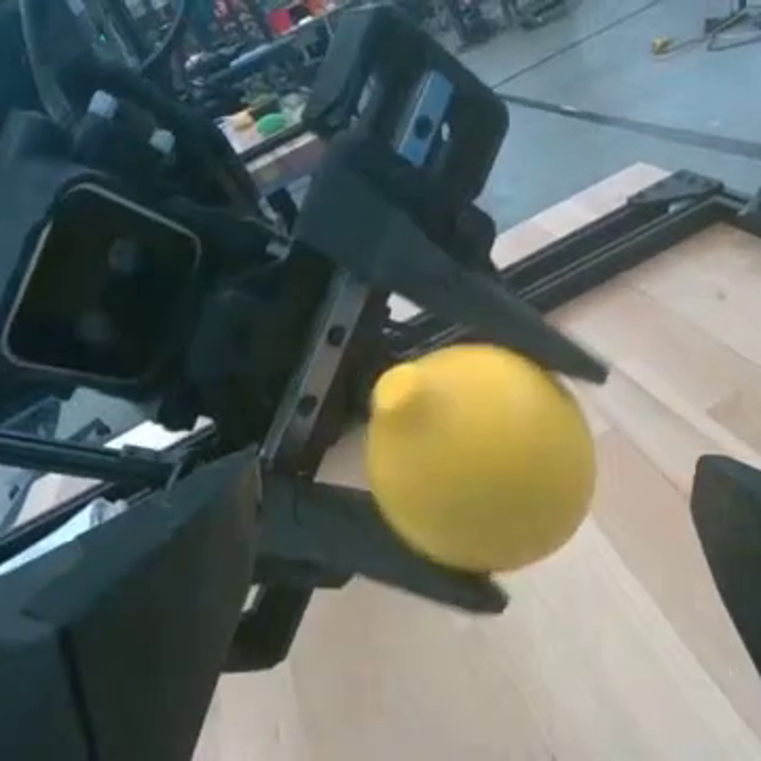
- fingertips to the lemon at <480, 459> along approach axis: 0.6in
